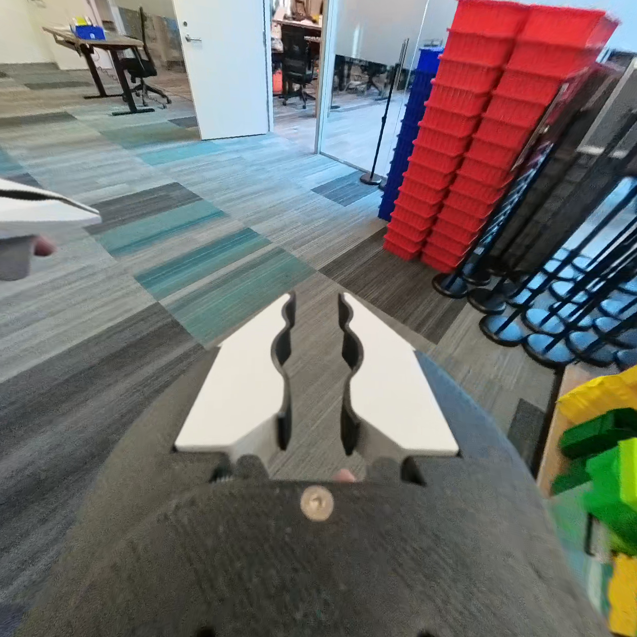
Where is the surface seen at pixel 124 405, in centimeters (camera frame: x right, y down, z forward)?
(-85.4, 38.2, 117.7)

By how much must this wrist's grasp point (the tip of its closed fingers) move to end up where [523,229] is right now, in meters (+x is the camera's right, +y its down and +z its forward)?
(1.386, -0.589, 1.658)

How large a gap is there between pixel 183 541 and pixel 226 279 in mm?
1830

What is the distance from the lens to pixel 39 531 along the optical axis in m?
0.888

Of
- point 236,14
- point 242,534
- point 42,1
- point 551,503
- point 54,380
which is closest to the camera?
point 242,534

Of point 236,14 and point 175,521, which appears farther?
point 236,14

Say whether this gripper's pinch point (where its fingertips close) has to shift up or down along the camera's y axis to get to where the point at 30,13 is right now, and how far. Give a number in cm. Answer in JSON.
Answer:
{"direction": "up", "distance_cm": 537.3}

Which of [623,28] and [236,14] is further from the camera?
[236,14]

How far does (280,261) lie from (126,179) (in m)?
1.912

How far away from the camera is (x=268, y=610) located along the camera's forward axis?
0.038m

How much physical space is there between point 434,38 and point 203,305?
2.783 metres

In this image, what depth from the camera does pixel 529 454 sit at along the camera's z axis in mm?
1180

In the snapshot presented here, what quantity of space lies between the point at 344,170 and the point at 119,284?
263.3 cm

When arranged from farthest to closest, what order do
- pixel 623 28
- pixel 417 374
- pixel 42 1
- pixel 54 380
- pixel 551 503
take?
pixel 42 1
pixel 623 28
pixel 54 380
pixel 551 503
pixel 417 374

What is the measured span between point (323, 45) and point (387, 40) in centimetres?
71.5

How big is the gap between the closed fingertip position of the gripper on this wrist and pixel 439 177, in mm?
1825

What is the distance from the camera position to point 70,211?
0.194 meters

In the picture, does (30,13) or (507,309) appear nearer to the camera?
(507,309)

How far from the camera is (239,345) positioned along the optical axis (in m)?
0.094

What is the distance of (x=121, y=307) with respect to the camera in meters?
1.538

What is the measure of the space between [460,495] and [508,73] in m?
1.891

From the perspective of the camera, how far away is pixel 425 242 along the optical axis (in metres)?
2.007

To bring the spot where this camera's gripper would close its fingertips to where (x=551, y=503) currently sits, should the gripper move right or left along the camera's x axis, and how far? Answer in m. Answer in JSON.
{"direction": "right", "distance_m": 0.802}

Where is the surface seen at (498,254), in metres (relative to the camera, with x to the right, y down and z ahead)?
(1.438, -0.507, 2.131)

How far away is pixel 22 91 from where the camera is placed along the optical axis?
412.6cm

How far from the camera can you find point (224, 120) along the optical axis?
3.379 meters

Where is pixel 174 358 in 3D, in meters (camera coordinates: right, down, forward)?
(-0.727, 0.202, 1.347)
